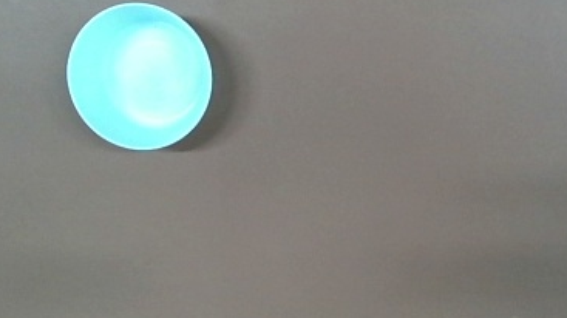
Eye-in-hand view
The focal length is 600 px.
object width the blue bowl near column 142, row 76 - 12 cm
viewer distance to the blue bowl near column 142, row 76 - 52 cm
